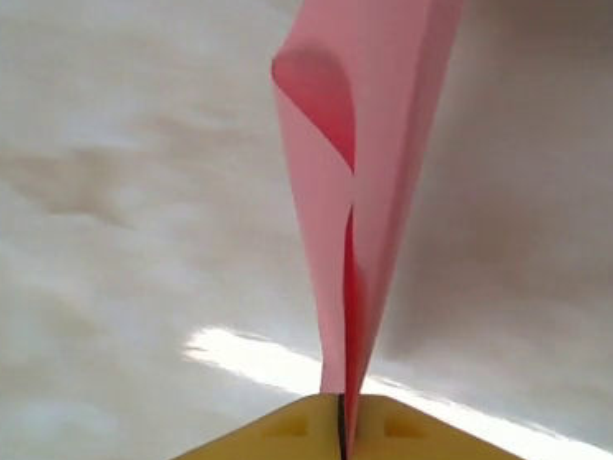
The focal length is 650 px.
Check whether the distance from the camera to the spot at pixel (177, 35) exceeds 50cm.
no

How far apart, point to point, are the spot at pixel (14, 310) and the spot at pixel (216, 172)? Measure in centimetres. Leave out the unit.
10.6

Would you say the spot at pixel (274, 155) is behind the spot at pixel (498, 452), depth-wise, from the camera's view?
yes

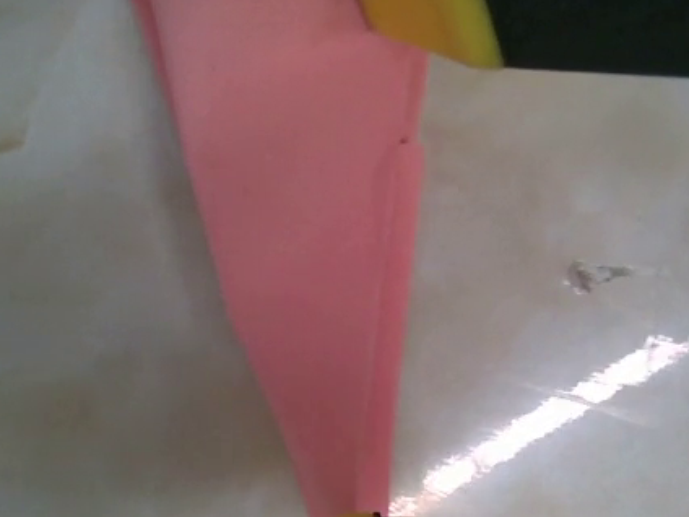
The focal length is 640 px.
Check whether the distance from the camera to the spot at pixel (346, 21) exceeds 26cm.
no

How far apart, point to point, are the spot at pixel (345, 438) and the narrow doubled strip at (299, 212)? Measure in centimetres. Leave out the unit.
4.3

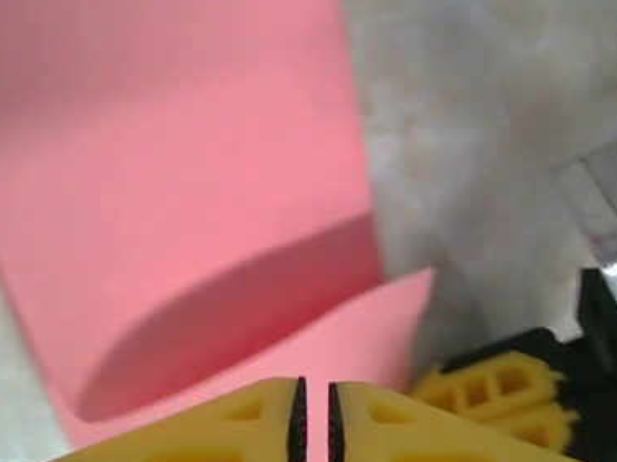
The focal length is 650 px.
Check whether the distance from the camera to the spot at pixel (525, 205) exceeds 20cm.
yes

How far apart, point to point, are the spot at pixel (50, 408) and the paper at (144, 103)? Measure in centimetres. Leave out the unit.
7.1

